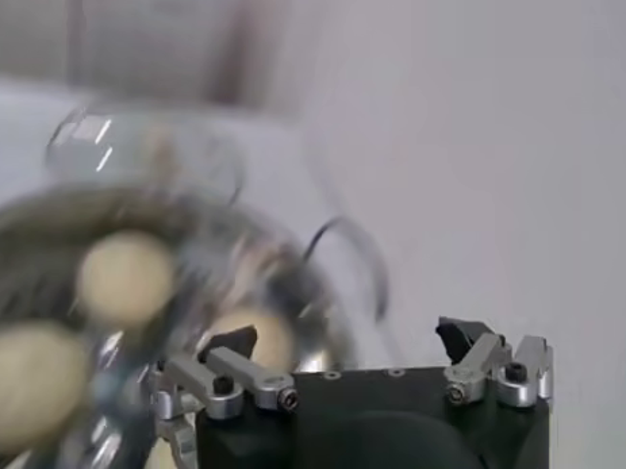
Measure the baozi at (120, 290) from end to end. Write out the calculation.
Real size: about 8.5 cm
Edge pixels: (105, 322), (148, 235)
Size in pixels = sqrt((148 - 105)^2 + (322 - 235)^2) = 97 px
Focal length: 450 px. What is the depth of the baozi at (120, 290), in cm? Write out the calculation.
Depth = focal length * real size / size in pixels = 450 * 8.5 / 97 = 39.4 cm
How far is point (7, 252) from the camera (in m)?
0.331
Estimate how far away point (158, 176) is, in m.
0.671
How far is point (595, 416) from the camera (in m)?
0.391
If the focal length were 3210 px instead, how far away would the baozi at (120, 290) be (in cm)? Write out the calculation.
Depth = focal length * real size / size in pixels = 3210 * 8.5 / 97 = 281.3 cm
